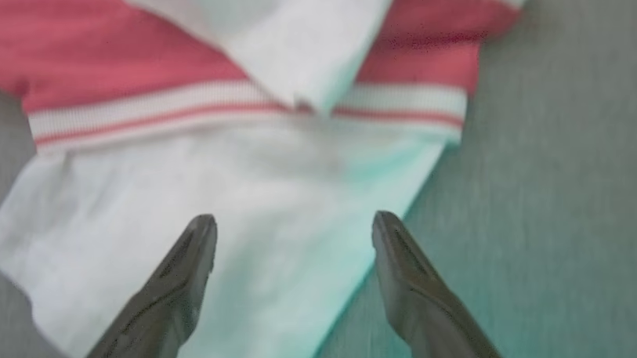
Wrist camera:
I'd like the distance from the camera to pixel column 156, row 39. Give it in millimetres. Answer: 160
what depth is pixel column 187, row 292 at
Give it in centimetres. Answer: 8
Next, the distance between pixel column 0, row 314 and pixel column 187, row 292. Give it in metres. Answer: 0.11
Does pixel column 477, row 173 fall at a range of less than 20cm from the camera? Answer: Yes
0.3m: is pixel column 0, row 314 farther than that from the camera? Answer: No
